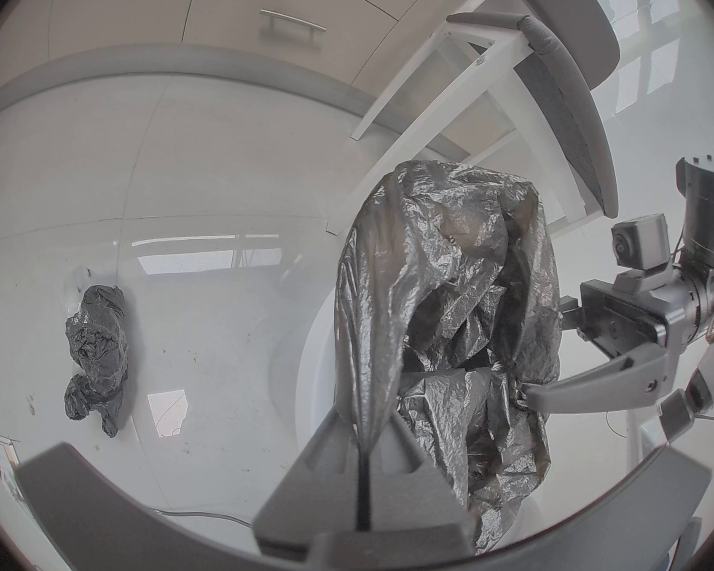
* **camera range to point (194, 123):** 318mm
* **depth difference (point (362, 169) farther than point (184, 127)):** 248mm
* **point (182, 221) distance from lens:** 279mm
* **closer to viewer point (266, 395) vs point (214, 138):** Point (266, 395)
